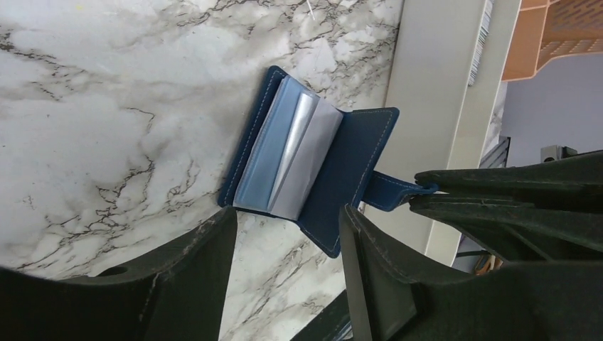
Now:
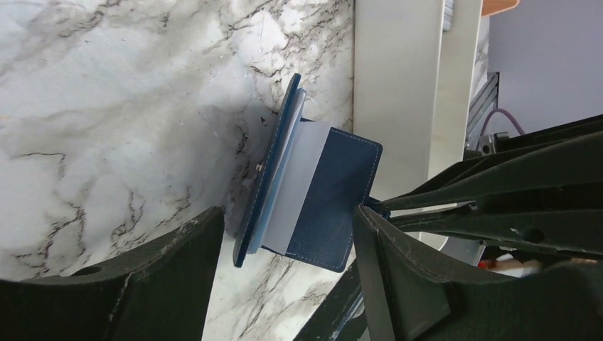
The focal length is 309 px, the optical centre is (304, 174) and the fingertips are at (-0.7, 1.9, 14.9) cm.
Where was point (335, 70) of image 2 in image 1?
[369, 100]
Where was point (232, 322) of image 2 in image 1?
[240, 306]
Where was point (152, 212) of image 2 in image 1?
[202, 182]
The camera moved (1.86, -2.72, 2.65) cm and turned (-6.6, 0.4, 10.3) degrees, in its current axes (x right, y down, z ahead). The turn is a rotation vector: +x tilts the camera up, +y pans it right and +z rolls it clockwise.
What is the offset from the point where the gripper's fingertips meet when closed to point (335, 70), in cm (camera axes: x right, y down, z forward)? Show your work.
Match in image 1: (369, 100)
Lens distortion: small
With the camera's turn undone = (369, 100) rotated by (6.6, -0.4, -10.3) degrees = (351, 51)
Parallax in y = 51 - 70 = -19 px
Pixels from centre = 51 - 174 = -123 px
Depth = (focal length * move down - pixels from centre * move ahead) / parallax = (309 * (-2.72) - (-123) * 2.65) / (-19) = (-840.48 - (-325.95)) / (-19) = -514.53 / (-19) = 27.1 cm
Right of the camera = (x - centre x) * depth / focal length = (335 - 304) * 27.1 / 309 = 2.7 cm
Down from the camera = (y - centre y) * depth / focal length = (70 - 174) * 27.1 / 309 = -9.1 cm
Offset = (right, down, depth) - fingertips = (2.7, -9.1, 27.1) - (-0.7, 1.9, 14.9) = (3.4, -11.0, 12.2) cm
Would closing now pinch that exact spot? no
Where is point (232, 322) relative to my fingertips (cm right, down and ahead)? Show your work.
Match in image 1: (240, 306)
Lens distortion: small
With the camera's turn undone = (240, 306) rotated by (6.6, -0.4, -10.3) degrees = (261, 275)
Parallax in y = 275 - 322 = -47 px
Pixels from centre = 275 - 174 = 101 px
Depth = (focal length * move down - pixels from centre * move ahead) / parallax = (309 * (-2.72) - 101 * 2.65) / (-47) = (-840.48 - 267.65) / (-47) = -1108.13 / (-47) = 23.6 cm
Right of the camera ≈ -5.6 cm
Down from the camera ≈ 11.5 cm
Offset = (right, down, depth) - fingertips = (-5.6, 11.5, 23.6) - (-0.7, 1.9, 14.9) = (-4.9, 9.6, 8.7) cm
Would closing now pinch that exact spot? no
